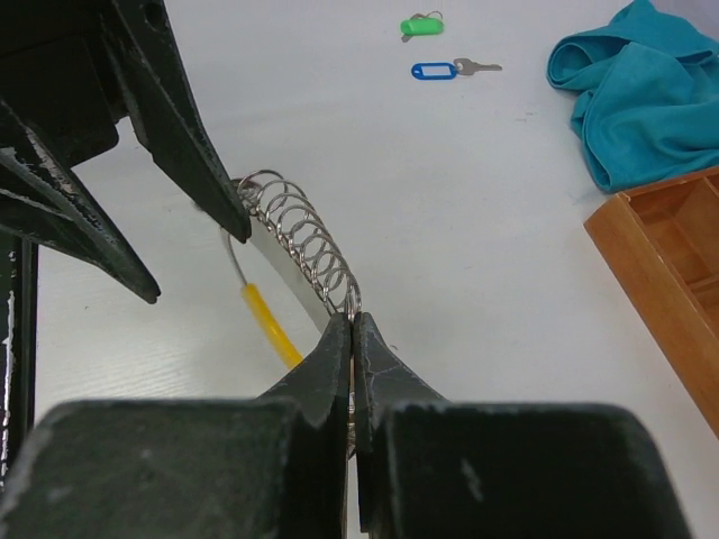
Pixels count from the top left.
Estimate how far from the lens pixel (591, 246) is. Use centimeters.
38.1cm

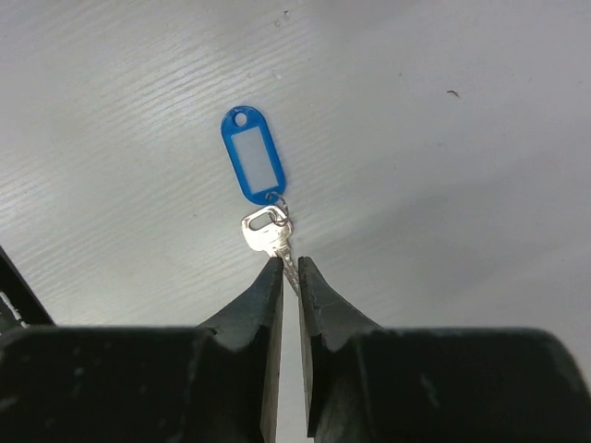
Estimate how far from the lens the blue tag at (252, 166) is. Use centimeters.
17.6cm

